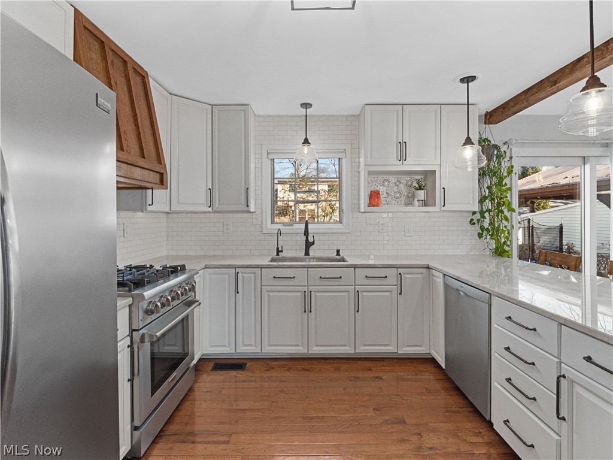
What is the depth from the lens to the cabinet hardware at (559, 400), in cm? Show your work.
Edge pixels: (561, 374), (560, 420)
True size parallel to the image plane ≈ 20.2 cm
Apparent size = √((561 − 560)² + (420 − 374)²) = 46 px
Focal length ≈ 280 px
Depth = focal length × true size ÷ apparent size = 280 × 20.2 ÷ 46 = 123.0 cm
